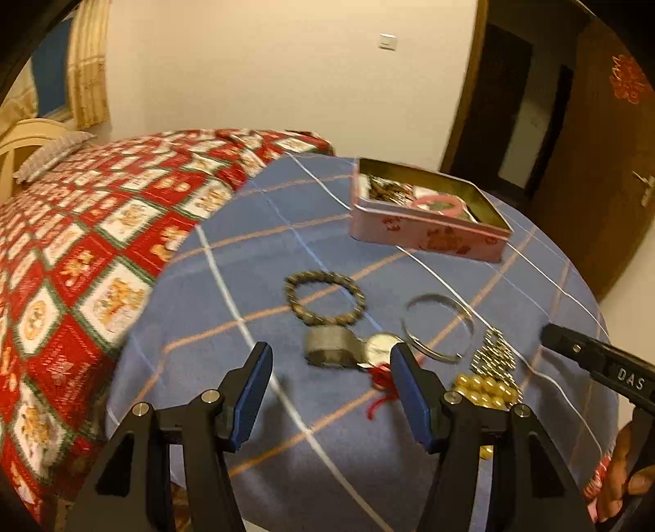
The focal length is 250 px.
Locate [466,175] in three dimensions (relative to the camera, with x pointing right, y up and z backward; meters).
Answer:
(1.662, 1.301, -2.551)

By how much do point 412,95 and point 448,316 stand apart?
1363 mm

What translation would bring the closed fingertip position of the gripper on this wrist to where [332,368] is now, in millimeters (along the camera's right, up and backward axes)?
(2, -21, -25)

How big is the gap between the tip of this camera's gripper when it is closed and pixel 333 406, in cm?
3.9

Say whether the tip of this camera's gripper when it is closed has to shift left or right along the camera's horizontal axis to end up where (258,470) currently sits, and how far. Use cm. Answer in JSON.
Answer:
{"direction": "left", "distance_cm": 3.7}

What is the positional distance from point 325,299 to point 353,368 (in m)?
0.06

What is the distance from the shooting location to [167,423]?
0.201 ft

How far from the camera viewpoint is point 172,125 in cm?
138.7

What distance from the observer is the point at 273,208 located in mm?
276

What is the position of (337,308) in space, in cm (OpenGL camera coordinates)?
(0.5, -2.1, -19.6)

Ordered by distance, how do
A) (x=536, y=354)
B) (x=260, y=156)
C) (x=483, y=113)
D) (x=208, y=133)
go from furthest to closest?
1. (x=483, y=113)
2. (x=208, y=133)
3. (x=260, y=156)
4. (x=536, y=354)

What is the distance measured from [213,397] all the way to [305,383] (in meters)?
0.08

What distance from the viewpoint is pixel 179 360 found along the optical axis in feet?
0.45

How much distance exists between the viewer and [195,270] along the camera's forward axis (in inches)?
7.57

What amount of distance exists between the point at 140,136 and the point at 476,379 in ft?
3.95

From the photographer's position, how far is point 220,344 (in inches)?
5.93

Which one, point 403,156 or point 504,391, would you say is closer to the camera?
point 504,391

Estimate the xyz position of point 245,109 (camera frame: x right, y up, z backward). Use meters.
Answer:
(-0.542, 1.101, -1.264)

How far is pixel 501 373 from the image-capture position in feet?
0.51

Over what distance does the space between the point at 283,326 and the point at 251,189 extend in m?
0.21

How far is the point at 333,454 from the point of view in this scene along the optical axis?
114 mm

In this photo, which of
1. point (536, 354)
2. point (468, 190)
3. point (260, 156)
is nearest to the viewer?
point (536, 354)

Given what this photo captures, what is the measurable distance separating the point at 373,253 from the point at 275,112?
1473 mm

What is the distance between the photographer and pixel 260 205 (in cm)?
27.7

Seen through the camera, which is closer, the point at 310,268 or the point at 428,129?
the point at 310,268

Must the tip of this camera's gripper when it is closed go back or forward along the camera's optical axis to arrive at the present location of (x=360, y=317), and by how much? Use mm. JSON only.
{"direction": "forward", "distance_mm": 62}
